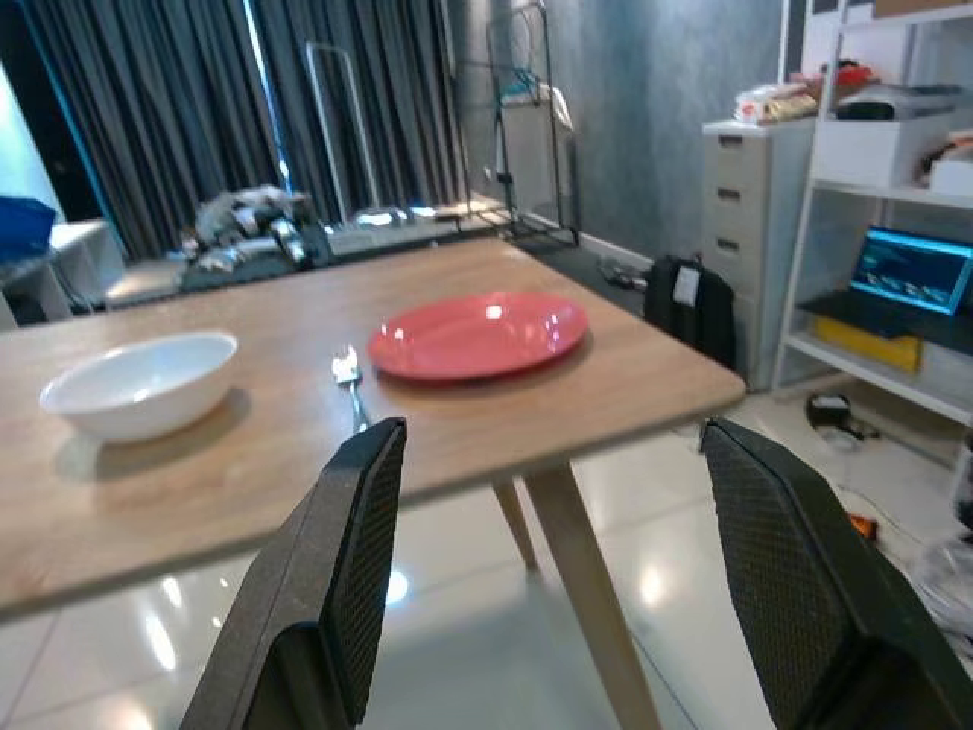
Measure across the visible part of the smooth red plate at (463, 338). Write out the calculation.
Real size: about 19.5 cm
Opposite edges: (370, 352), (587, 321)
Size in the image = sqrt((587 - 370)^2 + (352 - 321)^2) = 219 px
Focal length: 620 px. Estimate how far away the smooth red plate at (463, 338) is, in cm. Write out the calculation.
Depth = focal length * real size / size in the image = 620 * 19.5 / 219 = 55.2 cm
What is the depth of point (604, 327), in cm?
54.9
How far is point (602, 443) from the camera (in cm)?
39.8
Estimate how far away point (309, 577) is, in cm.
6.3
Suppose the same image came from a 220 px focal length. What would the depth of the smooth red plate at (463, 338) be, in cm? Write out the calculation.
Depth = focal length * real size / size in the image = 220 * 19.5 / 219 = 19.6 cm
